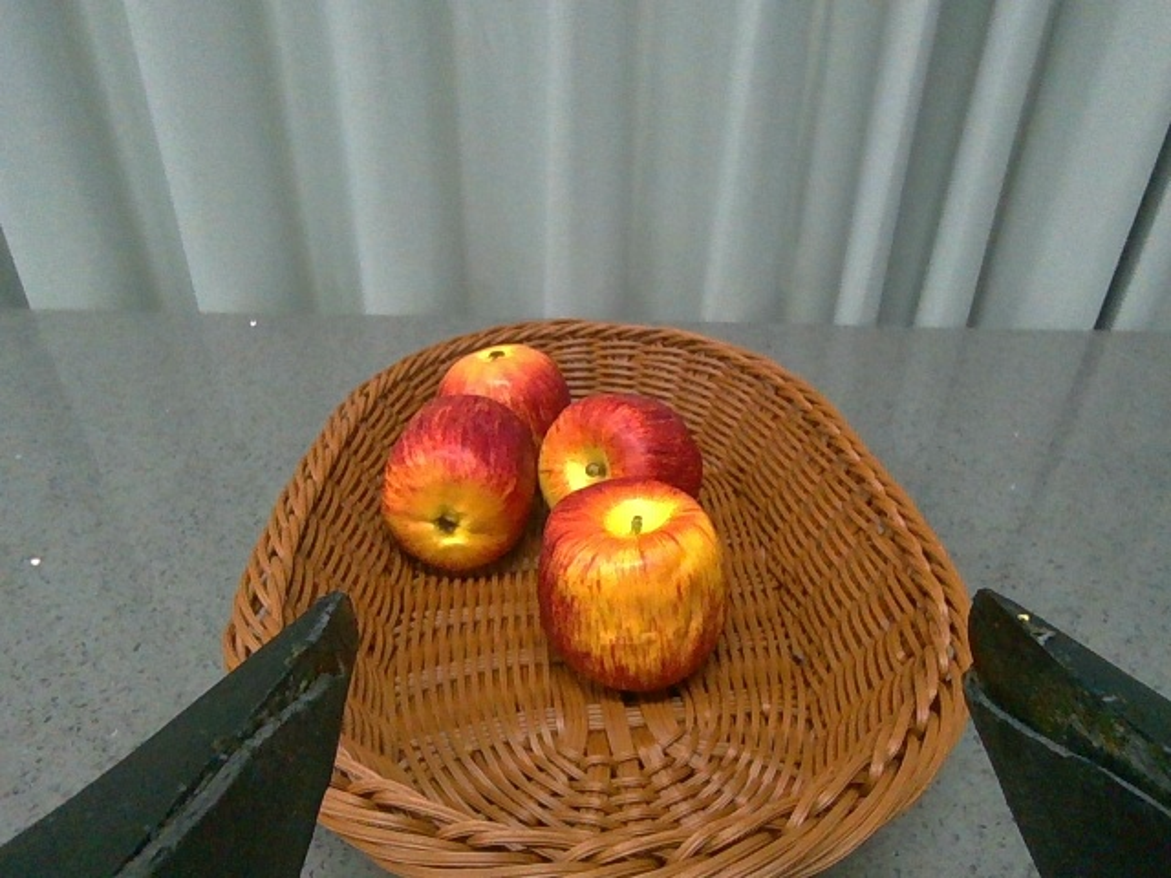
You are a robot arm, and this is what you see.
Could you tell me whether the big yellow-red apple near (632, 595) would fit into a gap 30 millimetres wide? Yes or no?
Answer: No.
So how far away from us is the basket in this picture (millimetres)?
Answer: 237
In three-dimensional space, how far apart are the big yellow-red apple near (632, 595) and the basket near (485, 763) (millimetres)?
Answer: 73
